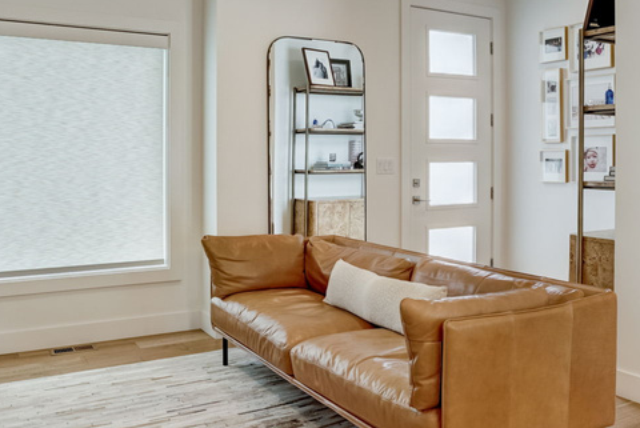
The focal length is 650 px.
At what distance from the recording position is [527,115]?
214 inches

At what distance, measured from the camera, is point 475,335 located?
2.11m

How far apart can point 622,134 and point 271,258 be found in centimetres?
202

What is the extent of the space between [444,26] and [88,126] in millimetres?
2913

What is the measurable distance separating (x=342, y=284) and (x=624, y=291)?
1.41 m

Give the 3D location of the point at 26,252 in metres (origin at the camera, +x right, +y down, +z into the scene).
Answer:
(-1.83, 0.23, 4.09)

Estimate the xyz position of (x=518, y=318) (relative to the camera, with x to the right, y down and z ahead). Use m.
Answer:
(0.65, 0.34, 2.21)

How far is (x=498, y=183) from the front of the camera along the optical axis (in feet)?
18.5

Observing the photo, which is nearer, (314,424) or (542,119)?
(314,424)

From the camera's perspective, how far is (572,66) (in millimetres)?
5024

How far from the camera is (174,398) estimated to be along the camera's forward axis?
3.36 meters

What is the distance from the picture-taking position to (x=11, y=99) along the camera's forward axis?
3.96 m

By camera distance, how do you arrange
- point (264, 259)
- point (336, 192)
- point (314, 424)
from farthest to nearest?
1. point (336, 192)
2. point (264, 259)
3. point (314, 424)

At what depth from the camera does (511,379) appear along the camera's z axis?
7.30ft

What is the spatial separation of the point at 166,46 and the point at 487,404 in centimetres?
321

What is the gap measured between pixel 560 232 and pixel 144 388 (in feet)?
11.2

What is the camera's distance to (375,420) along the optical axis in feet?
7.91

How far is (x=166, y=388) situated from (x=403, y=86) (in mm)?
2868

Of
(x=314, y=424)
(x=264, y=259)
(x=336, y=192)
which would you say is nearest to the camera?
(x=314, y=424)

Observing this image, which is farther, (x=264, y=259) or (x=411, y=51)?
(x=411, y=51)

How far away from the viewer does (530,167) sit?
5.43m

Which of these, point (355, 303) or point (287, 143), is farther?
point (287, 143)

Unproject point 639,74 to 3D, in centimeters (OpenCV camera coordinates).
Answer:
(157, -69, 317)
